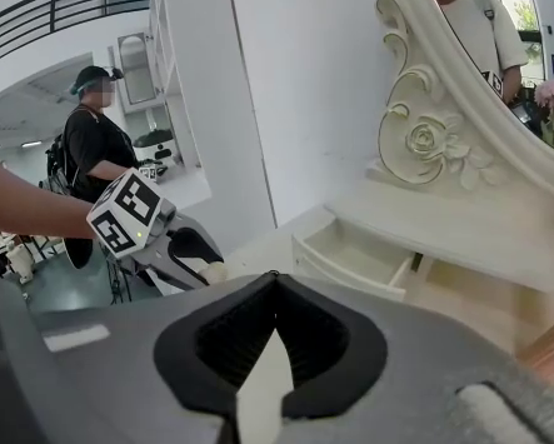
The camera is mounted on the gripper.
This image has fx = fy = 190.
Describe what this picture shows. A wrist or hand-held camera looks past dark gripper jaws at a dressing table with a carved mirror frame and an open drawer, while another gripper with a marker cube is held at the left and a person stands in the background.
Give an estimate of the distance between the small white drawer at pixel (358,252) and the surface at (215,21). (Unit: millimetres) 827 millimeters
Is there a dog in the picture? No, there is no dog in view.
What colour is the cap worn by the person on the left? The cap is black.
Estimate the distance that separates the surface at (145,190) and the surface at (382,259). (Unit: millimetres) 361 millimeters
